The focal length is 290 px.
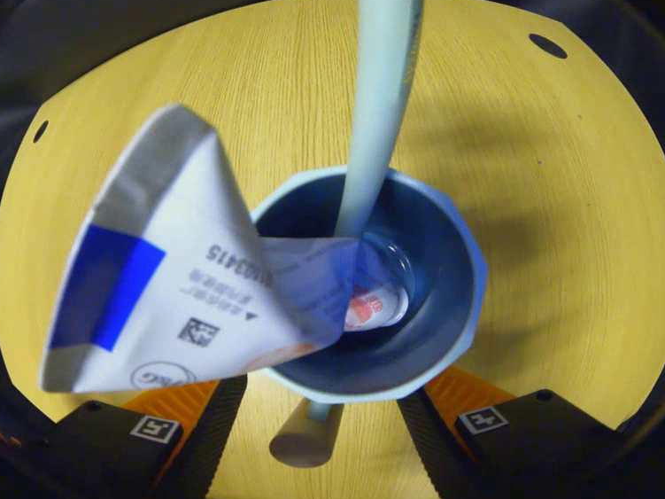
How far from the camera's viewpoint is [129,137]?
218 mm

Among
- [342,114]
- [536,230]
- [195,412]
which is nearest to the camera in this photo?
[195,412]

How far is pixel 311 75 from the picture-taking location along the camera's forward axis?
202 millimetres

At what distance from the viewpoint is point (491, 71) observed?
184 mm

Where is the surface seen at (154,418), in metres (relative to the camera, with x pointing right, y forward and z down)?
(-0.057, 0.064, 0.065)

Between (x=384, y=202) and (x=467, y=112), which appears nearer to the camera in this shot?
(x=384, y=202)

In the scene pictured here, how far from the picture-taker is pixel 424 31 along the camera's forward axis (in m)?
0.198

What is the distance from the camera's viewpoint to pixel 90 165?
0.730 ft

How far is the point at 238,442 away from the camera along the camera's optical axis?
16.8 cm

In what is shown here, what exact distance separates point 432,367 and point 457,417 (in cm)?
2.9

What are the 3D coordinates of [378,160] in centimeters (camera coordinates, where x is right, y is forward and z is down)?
(1.2, 6.9, -2.5)

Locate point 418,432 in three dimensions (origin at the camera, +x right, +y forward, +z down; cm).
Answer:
(3.5, 8.7, 8.2)

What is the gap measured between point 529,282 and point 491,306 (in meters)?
0.035

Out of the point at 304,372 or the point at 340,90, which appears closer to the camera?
the point at 304,372

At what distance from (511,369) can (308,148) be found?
0.758 ft

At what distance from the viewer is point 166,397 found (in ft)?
0.271

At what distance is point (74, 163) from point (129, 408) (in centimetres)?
34.8

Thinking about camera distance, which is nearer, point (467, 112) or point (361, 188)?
point (361, 188)

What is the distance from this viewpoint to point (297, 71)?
0.672ft

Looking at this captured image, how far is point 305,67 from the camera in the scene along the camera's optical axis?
0.671ft

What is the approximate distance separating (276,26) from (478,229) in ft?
1.022

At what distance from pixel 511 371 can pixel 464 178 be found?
0.157 meters

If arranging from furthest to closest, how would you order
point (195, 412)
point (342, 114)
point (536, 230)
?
point (342, 114)
point (536, 230)
point (195, 412)
